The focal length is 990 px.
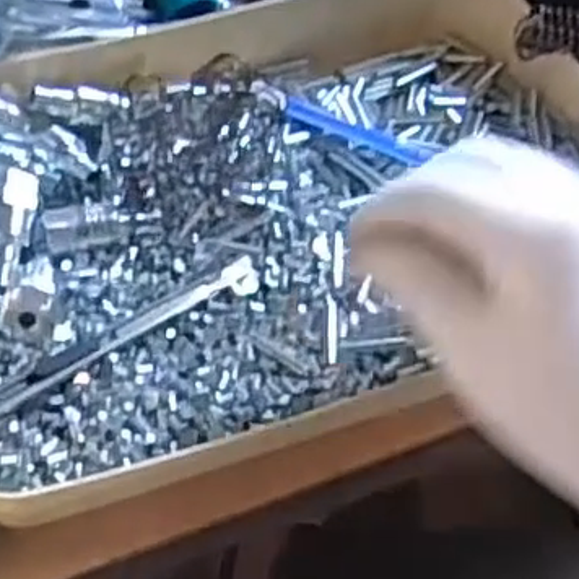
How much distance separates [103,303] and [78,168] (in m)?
0.084

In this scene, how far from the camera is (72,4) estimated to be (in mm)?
490

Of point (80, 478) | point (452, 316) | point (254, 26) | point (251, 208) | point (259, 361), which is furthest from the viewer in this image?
point (254, 26)

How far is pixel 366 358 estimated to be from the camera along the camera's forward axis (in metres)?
0.396

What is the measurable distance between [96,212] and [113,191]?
13mm

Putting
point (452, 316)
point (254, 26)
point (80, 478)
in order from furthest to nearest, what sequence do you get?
point (254, 26) → point (80, 478) → point (452, 316)

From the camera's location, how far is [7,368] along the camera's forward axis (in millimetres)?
378

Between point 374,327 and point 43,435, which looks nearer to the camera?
point 43,435

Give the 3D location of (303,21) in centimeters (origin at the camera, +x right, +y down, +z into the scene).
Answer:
(0.7, -13.8, 51.5)

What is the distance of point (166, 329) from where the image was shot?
40.6cm

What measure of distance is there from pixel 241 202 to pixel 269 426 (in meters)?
0.120

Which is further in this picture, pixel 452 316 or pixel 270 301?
pixel 270 301

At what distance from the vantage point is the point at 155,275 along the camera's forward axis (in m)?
0.423

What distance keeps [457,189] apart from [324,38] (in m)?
0.244

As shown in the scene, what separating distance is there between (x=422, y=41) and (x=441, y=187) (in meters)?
0.267

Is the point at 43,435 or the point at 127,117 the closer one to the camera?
the point at 43,435

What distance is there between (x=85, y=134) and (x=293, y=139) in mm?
104

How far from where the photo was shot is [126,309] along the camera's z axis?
0.411 m

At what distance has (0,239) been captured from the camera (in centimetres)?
41.9

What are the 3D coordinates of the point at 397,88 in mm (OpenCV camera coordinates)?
(57, -106, 531)

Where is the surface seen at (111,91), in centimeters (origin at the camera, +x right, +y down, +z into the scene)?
(-8.7, -9.6, 47.7)

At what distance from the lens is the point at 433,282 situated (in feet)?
1.036

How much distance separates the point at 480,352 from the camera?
1.015 ft
